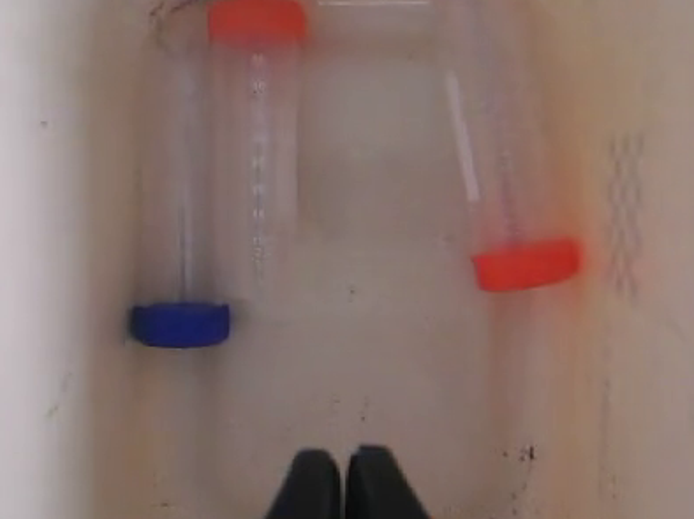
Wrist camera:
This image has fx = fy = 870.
the blue cap at 180,326_width	1.7 cm
viewer distance to the blue cap at 180,326	30.9 cm
the orange-capped tube at 254,21 depth	30.8 cm
longest extent of the blue cap at 180,326	3.8 cm
